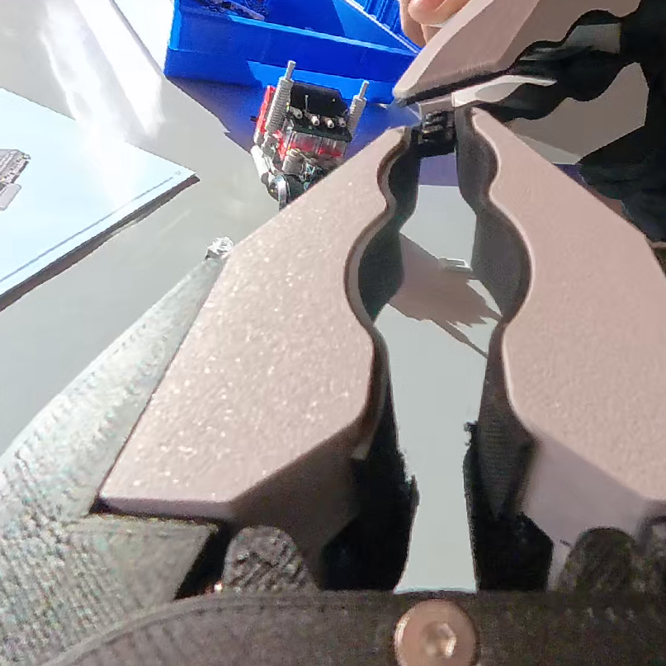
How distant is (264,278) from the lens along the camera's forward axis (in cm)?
9.4

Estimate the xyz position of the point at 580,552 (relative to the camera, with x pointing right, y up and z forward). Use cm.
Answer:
(2.3, -1.9, 6.2)

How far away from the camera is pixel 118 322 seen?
251 mm

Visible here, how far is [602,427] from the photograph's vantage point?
0.233 ft

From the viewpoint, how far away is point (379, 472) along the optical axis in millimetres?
229

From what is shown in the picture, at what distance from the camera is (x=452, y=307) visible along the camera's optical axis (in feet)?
1.054

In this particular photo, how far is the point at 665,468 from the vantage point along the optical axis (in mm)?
67

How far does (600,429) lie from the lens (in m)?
0.071

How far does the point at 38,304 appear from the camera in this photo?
0.247m

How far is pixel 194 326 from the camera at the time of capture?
0.291 ft
